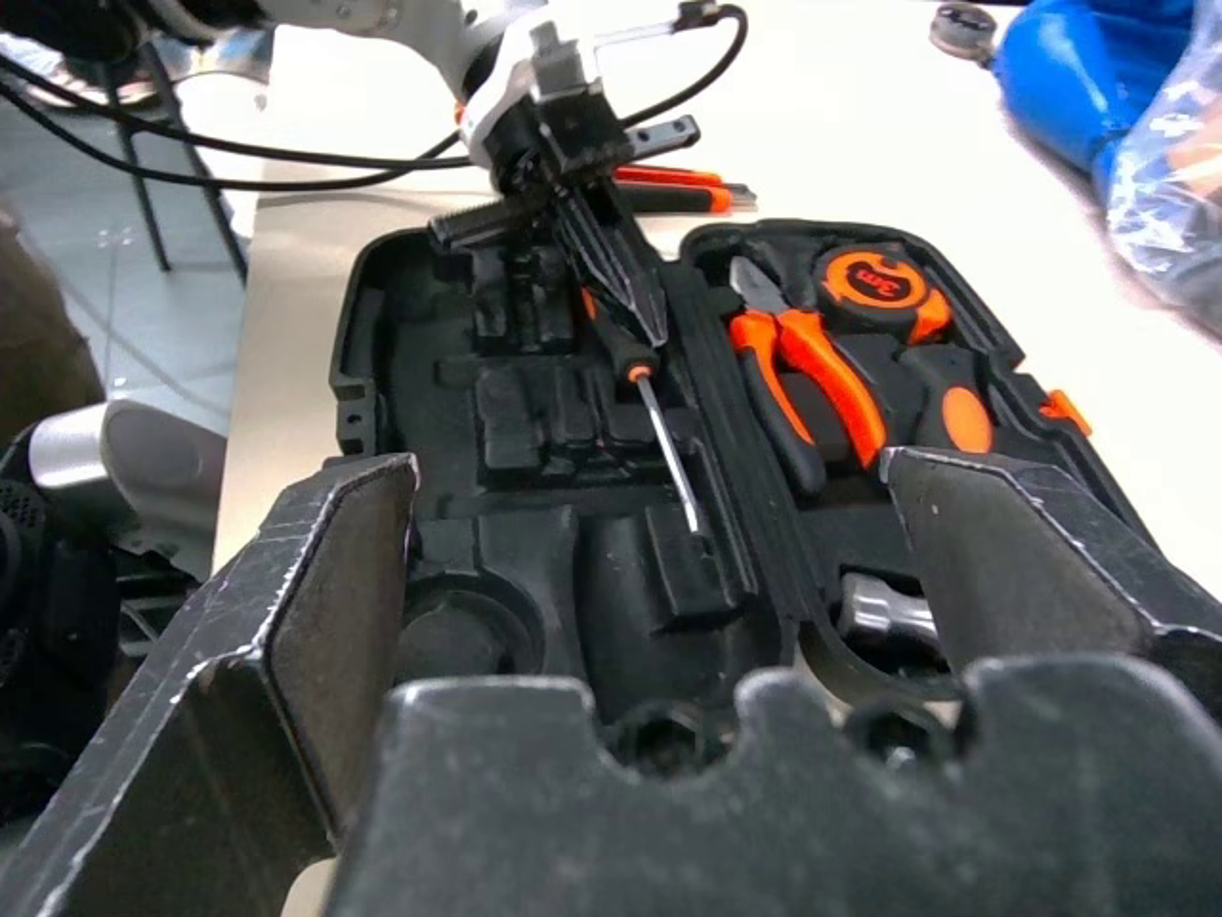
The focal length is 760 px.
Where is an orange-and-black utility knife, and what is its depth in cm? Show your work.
Pixel: (871, 287)
Edge pixels: (815, 279), (948, 303)
Size in pixels = √((948 − 815)² + (303 − 279)²) = 135 px
Real size ≈ 6.2 cm
Distance = focal length × real size / size in pixels = 760 × 6.2 / 135 = 34.9 cm
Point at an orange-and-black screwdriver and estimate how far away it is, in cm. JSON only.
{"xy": [634, 362], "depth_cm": 29.7}
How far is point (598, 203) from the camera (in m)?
0.313
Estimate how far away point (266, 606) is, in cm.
6.1
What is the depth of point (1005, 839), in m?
0.042
